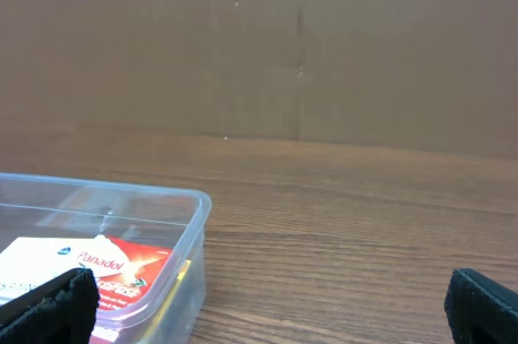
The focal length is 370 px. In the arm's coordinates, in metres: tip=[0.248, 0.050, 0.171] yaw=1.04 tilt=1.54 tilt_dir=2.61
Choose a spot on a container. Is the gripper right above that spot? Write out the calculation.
Container: at (190, 224)
Going straight down, the gripper lands: below the picture
Gap right in the picture ~ -0.055 m
Gap up in the picture ~ 0.138 m
Picture right, in the arm's axes = (cos(yaw), sin(yaw)) = (cos(1.04), sin(1.04)) = (0.506, 0.862)
Picture up, in the arm's axes = (-sin(yaw), cos(yaw)) = (-0.862, 0.506)
Move = gap right * picture right + gap up * picture up = -0.055 * (0.506, 0.862) + 0.138 * (-0.862, 0.506) = (-0.147, 0.022) m
Target = tip + move = (0.248, 0.050) + (-0.147, 0.022) = (0.101, 0.072) m
Distance to move = sqrt((-0.147)**2 + 0.022**2) = 0.149 m
Lined up (within 0.02 m)? 0.149 >= 0.02, so no
